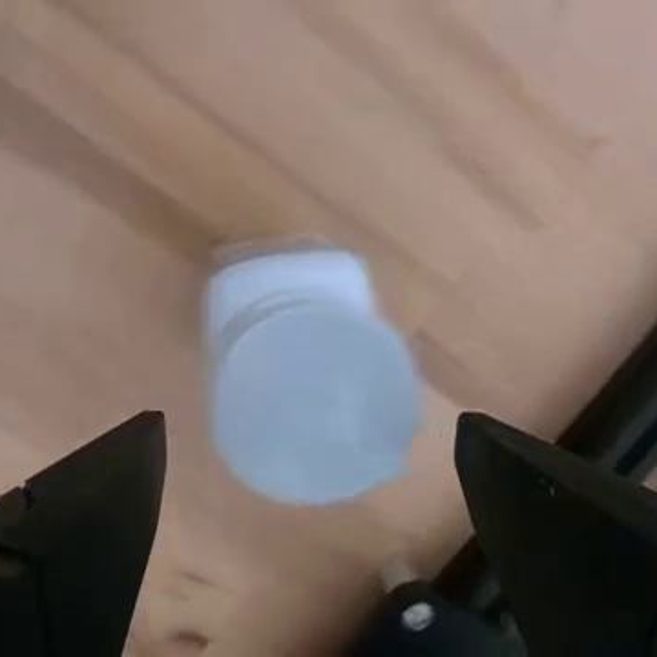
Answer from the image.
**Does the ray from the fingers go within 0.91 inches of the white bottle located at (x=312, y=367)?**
Yes.

